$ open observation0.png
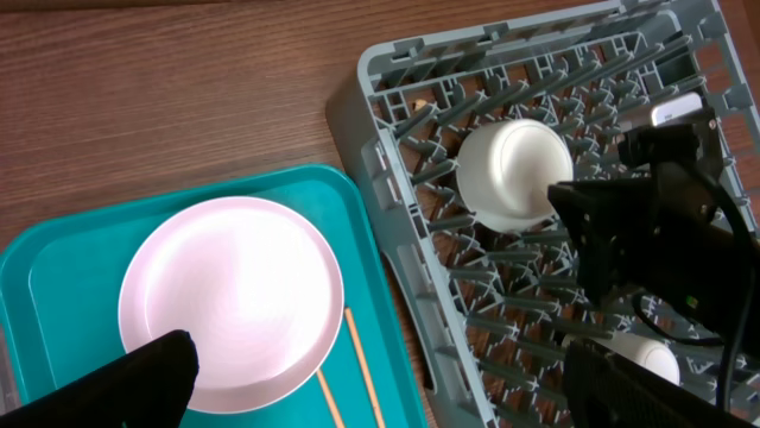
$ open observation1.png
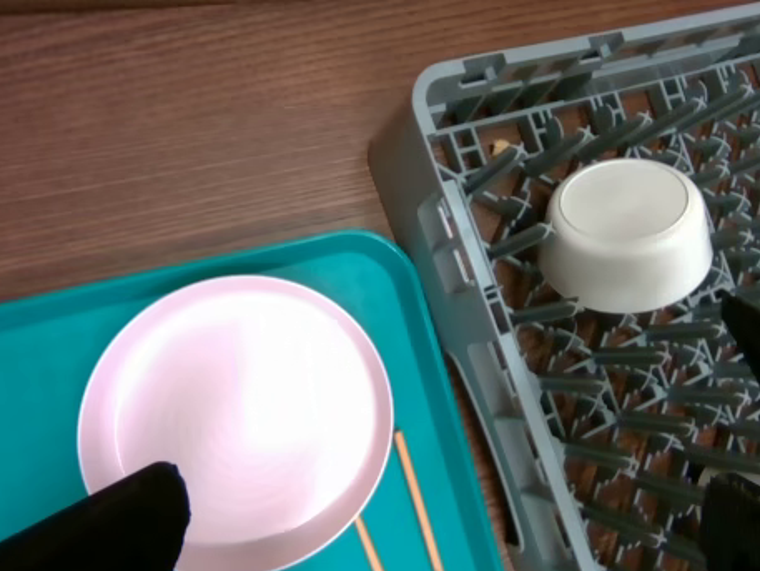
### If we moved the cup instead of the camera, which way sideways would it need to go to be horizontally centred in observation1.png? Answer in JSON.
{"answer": "left"}

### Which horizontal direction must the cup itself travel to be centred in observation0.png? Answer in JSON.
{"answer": "left"}

